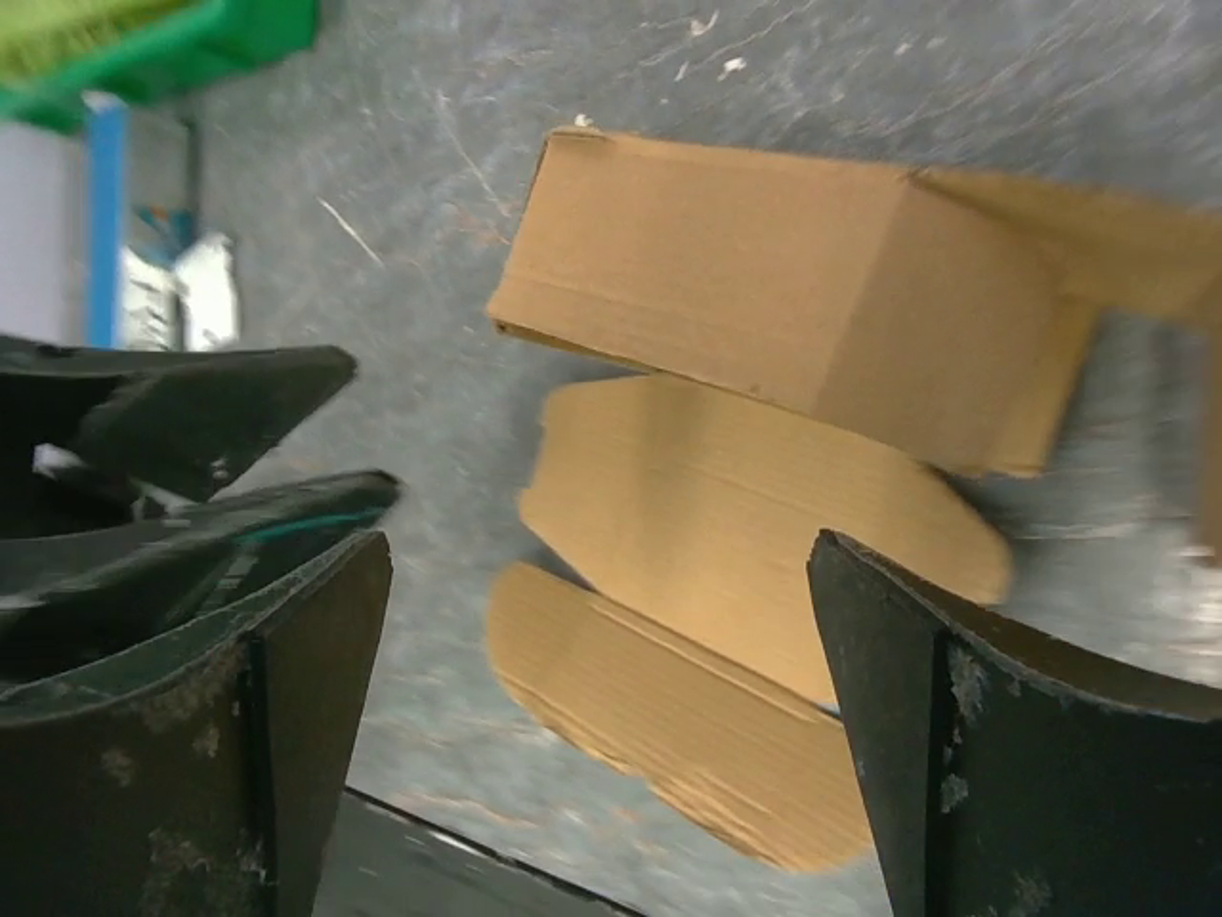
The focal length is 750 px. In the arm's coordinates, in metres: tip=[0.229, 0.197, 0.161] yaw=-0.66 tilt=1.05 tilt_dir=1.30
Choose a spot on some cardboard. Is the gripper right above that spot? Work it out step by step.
Cardboard: pixel (684, 495)
Spot straight below the gripper: (819, 523)
Error right in the picture ≈ -0.054 m
Error up in the picture ≈ 0.011 m
Picture right, in the arm's axes = (cos(yaw), sin(yaw)) = (cos(-0.66), sin(-0.66)) = (0.790, -0.613)
Picture up, in the arm's axes = (-sin(yaw), cos(yaw)) = (0.613, 0.790)
Move = error right × picture right + error up × picture up = -0.054 × (0.790, -0.613) + 0.011 × (0.613, 0.790) = (-0.036, 0.042) m
Goal = tip + move = (0.229, 0.197) + (-0.036, 0.042) = (0.193, 0.239) m
Length of the move = √((-0.036)² + 0.042²) = 0.055 m
Lined up (within 0.02 m)? 0.055 ≥ 0.02, so no
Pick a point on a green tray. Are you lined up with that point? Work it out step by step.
Green tray: pixel (214, 39)
Spot straight below the gripper: (819, 523)
Error right in the picture ≈ -0.309 m
Error up in the picture ≈ 0.263 m
Picture right, in the arm's axes = (cos(yaw), sin(yaw)) = (cos(-0.66), sin(-0.66)) = (0.790, -0.613)
Picture up, in the arm's axes = (-sin(yaw), cos(yaw)) = (0.613, 0.790)
Move = error right × picture right + error up × picture up = -0.309 × (0.790, -0.613) + 0.263 × (0.613, 0.790) = (-0.083, 0.397) m
Goal = tip + move = (0.229, 0.197) + (-0.083, 0.397) = (0.146, 0.594) m
Length of the move = √((-0.083)² + 0.397²) = 0.406 m
Lined up (within 0.02 m)? 0.406 ≥ 0.02, so no
